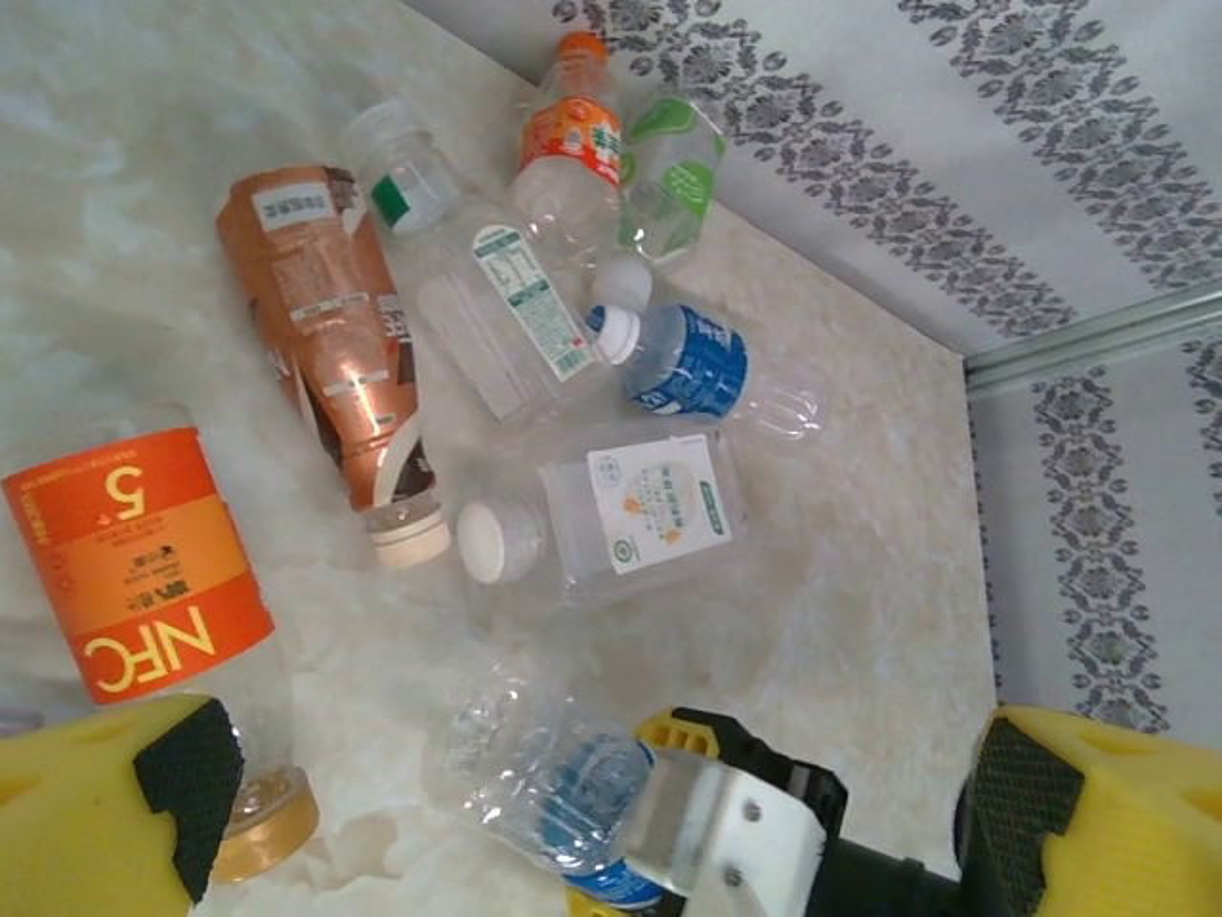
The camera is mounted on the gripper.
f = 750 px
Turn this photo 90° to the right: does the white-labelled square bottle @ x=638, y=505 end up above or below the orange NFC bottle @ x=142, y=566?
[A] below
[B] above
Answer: [A]
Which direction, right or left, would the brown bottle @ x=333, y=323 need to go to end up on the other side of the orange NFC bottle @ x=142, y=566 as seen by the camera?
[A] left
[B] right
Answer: [A]
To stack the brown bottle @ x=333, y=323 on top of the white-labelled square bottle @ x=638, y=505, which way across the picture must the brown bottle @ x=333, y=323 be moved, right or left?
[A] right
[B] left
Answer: [A]
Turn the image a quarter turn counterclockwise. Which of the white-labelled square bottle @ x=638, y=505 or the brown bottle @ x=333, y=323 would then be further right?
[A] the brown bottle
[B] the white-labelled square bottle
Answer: [B]
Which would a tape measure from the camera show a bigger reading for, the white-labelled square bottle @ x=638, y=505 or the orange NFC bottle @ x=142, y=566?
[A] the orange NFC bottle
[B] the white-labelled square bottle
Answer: [B]
